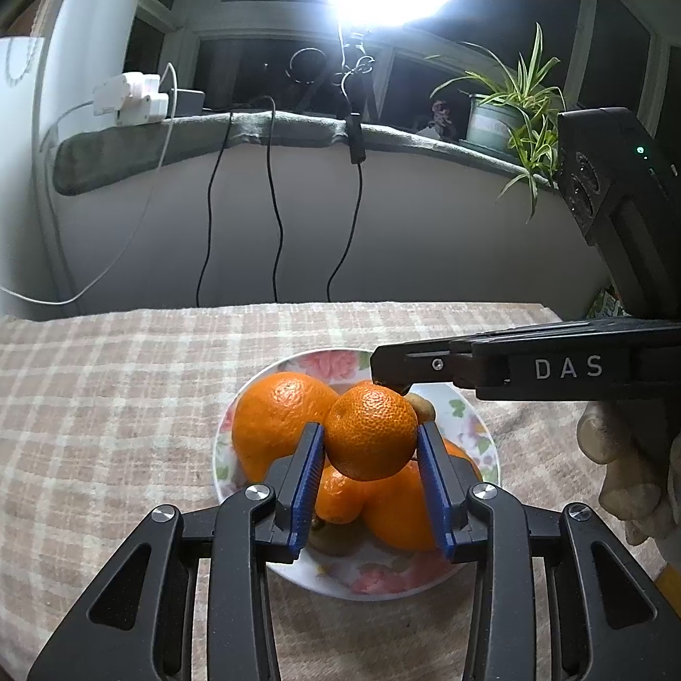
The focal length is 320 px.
Question: How wide must the gripper open to fit around the small round orange tangerine? A rough figure will do.
Answer: 3 centimeters

Question: How far back from the lens is the small round orange tangerine? A rough figure will do.
Answer: 11 centimeters

